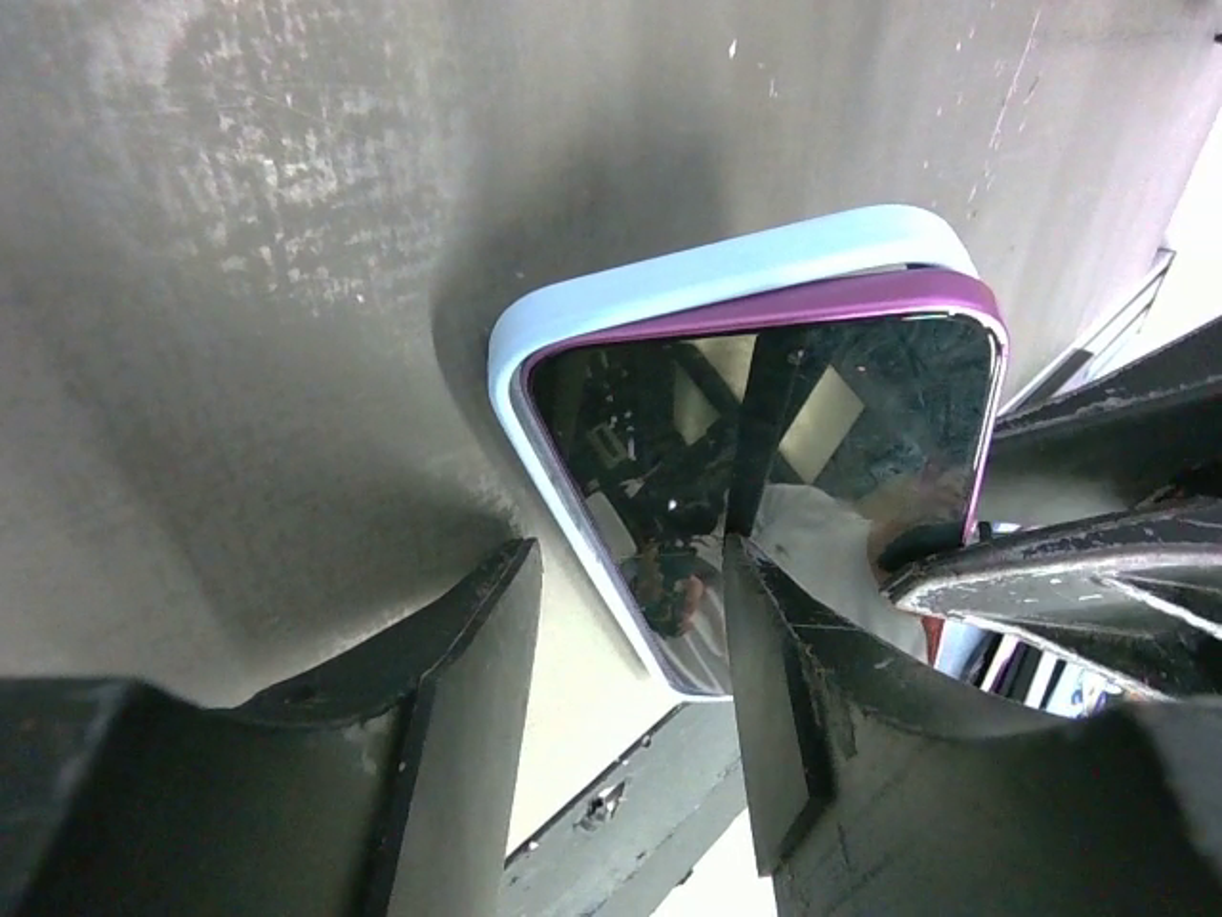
Query: I'm wondering whether the phone at [787, 400] is less wide than 200 mm.
Result: yes
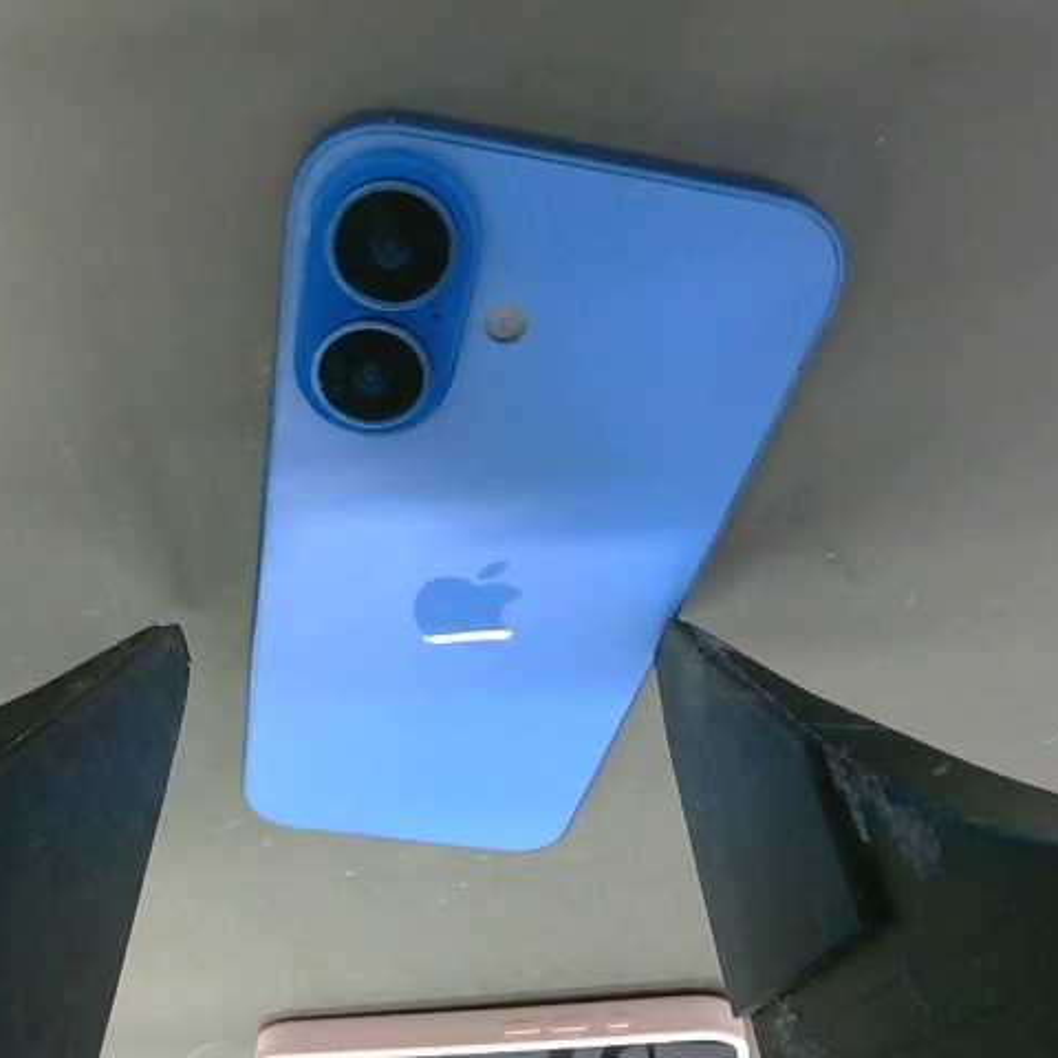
Query: I'm wondering whether the blue phone at [543, 351] is less wide than 100 mm.
Result: yes
